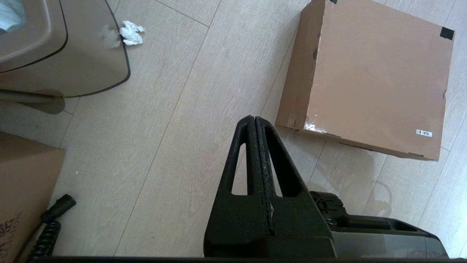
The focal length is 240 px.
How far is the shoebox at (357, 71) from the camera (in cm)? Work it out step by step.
Actual size ≈ 37.5 cm
Edge pixels: (292, 56), (445, 93)
Apparent size = √((445 - 292)² + (93 - 56)²) = 157 px
Depth = focal length × actual size / apparent size = 240 × 37.5 / 157 = 57.3 cm
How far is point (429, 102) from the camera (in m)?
0.56
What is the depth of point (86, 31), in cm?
33.9
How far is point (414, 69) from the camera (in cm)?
55.3
